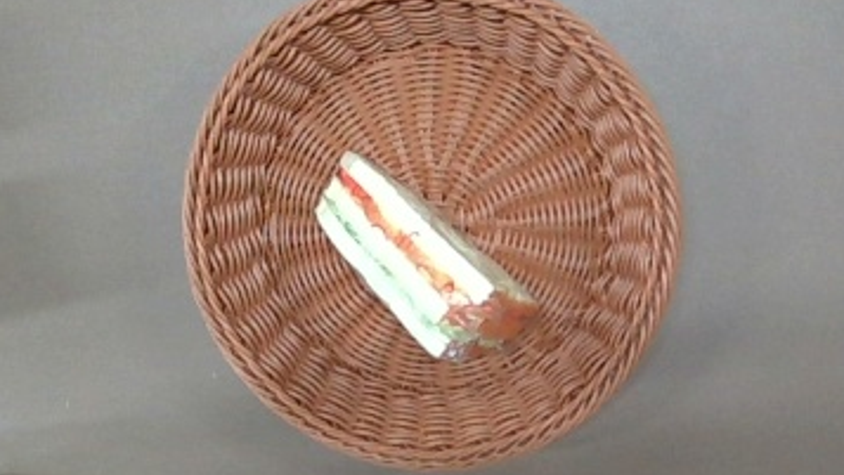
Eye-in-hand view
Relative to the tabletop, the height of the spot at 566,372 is 3.2 cm.
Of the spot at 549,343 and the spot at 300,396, the spot at 300,396 is higher.
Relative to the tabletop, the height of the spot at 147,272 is 0.0 cm.
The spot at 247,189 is 2.5 cm above the tabletop.
